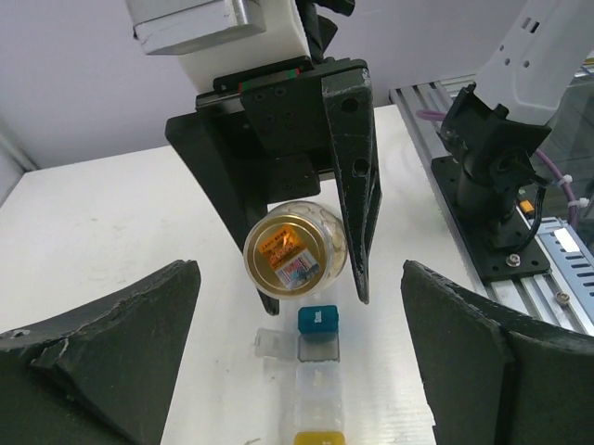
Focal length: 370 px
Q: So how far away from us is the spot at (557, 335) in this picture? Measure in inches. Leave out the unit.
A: 3.0
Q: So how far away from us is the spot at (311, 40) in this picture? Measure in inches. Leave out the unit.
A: 8.5
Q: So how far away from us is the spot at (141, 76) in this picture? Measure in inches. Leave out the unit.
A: 24.0
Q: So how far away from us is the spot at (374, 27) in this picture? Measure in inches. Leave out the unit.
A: 22.6
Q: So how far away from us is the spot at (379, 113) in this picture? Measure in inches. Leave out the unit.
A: 24.0
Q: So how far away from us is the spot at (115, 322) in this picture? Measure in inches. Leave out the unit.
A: 3.4
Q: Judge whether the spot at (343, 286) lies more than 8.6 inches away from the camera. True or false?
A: True
